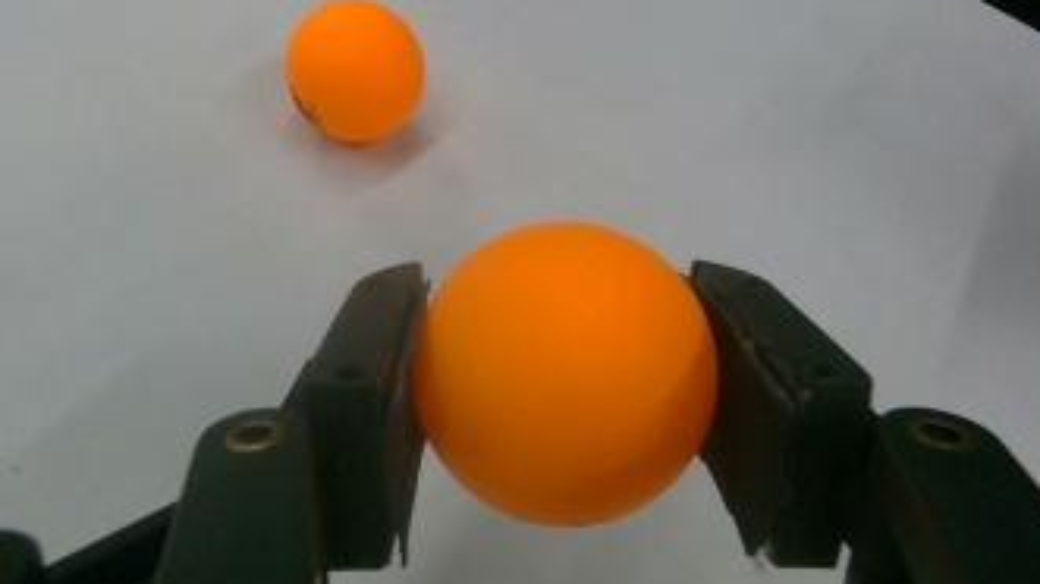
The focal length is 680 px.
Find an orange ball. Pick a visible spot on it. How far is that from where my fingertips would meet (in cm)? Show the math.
Where the fingertips would meet: at (548, 322), depth ≈ 11.4 cm
Orange ball: at (567, 353), depth ≈ 6.7 cm
Ahead = object depth - fingertip depth = 6.7 - 11.4 = -4.7 cm
Right of the fingertips ≈ -0.2 cm
Down from the fingertips ≈ 0.0 cm
Total distance = √(ahead² + right² + down²) = √((-4.7)² + (-0.2)² + 0.0²) = 4.7 cm
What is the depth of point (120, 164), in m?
0.190
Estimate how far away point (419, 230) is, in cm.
19.7
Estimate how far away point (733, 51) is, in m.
0.278
